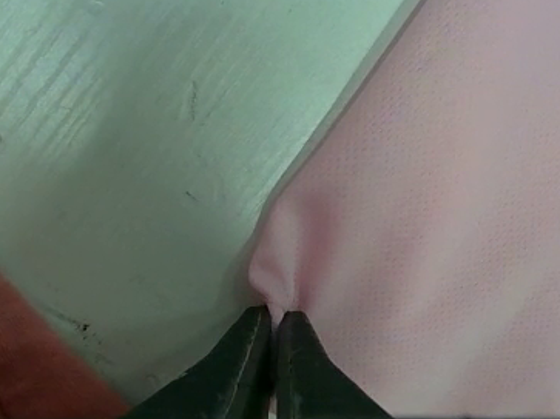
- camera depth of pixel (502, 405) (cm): 16.8
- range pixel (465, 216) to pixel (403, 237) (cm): 1.7
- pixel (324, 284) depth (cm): 14.7
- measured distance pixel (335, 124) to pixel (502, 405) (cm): 9.6
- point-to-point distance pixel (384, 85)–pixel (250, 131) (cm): 3.2
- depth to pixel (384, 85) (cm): 13.9
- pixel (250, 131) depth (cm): 13.7
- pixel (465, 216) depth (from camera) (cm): 15.0
